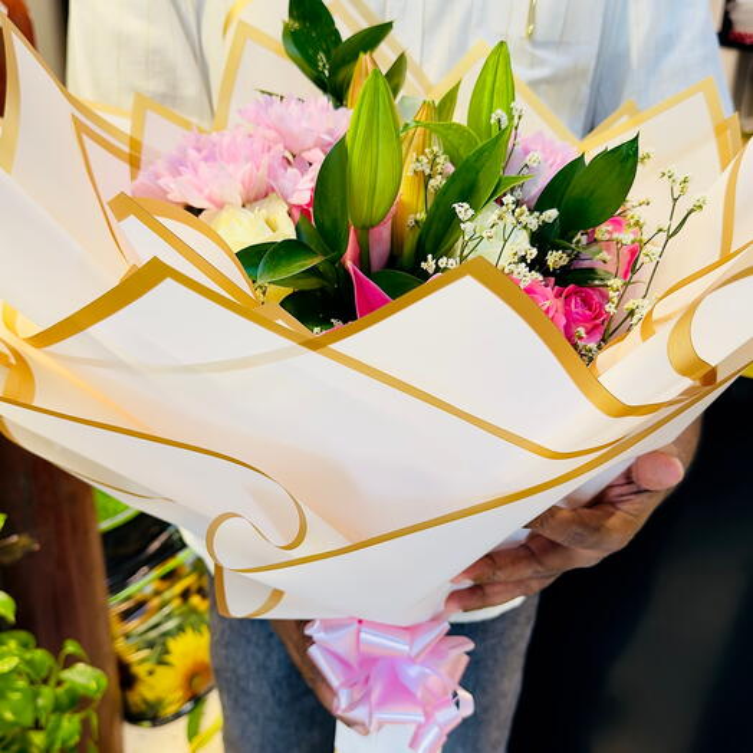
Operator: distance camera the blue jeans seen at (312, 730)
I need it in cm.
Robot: approx. 125.0 cm
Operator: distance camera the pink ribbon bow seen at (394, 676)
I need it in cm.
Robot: approx. 92.9 cm
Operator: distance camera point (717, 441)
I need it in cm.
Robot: approx. 115.7 cm
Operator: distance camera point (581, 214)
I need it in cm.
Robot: approx. 78.6 cm
